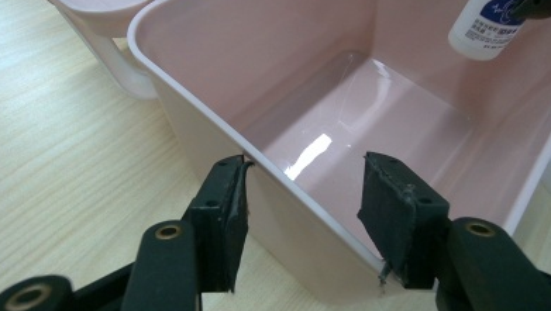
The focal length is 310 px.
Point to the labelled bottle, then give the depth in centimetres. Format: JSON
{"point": [484, 21], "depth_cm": 16.2}
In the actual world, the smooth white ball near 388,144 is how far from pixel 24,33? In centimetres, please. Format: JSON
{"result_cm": null}
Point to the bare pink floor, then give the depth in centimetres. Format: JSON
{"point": [378, 121], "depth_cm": 26.6}
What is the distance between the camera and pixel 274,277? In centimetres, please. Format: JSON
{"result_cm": 19.8}
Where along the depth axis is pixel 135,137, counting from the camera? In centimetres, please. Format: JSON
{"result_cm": 25.0}
